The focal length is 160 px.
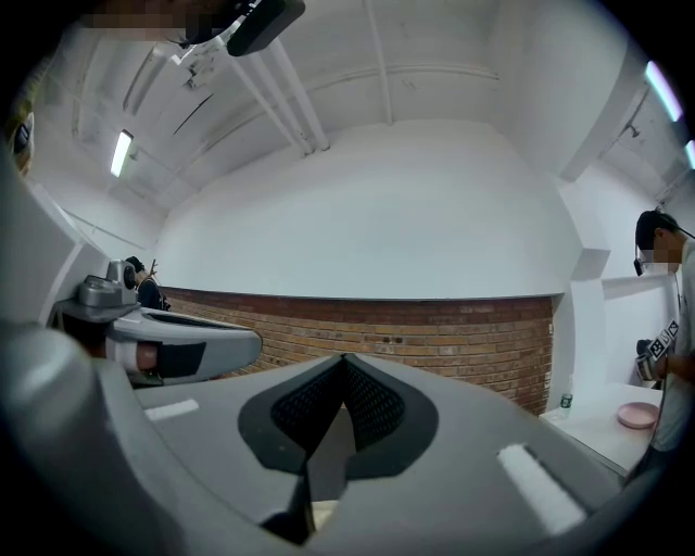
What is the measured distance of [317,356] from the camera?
97.2cm

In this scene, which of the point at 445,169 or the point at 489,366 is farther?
the point at 445,169

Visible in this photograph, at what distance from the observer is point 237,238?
1.300m

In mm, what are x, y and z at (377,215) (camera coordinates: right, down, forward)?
(189, -371, 965)

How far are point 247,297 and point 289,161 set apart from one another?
4.436 feet

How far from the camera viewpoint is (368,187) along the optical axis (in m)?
1.036

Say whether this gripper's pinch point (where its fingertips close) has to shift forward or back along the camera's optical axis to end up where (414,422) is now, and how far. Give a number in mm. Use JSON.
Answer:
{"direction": "back", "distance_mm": 54}

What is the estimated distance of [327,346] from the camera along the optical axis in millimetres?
972

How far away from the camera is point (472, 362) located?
2.362 feet

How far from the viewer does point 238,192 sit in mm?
1518

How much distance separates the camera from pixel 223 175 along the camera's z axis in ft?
5.893

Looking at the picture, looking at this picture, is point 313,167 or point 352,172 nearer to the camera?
point 352,172

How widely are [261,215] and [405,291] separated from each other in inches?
50.56

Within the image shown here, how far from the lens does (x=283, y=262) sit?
1.073 m

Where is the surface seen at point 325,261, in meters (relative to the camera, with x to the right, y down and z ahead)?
(-0.130, -0.089, 0.985)

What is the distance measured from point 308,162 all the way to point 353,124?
23.72 inches

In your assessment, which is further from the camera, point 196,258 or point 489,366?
point 196,258

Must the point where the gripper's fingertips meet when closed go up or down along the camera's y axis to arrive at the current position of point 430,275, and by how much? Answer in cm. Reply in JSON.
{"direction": "up", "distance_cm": 5.6}

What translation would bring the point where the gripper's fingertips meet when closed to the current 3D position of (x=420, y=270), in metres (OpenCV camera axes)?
(0.396, -0.079, 0.710)

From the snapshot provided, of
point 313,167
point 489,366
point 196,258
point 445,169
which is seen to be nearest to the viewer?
point 489,366

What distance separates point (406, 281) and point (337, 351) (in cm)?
58.1

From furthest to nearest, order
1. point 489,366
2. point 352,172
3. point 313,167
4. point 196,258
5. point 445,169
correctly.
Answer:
point 196,258, point 313,167, point 352,172, point 445,169, point 489,366

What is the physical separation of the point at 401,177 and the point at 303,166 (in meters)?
0.876

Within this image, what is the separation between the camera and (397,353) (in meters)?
0.855

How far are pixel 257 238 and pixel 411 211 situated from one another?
45.04 inches

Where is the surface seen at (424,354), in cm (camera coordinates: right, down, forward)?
(43.1, 43.9, 81.3)

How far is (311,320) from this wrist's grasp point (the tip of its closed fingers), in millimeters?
995
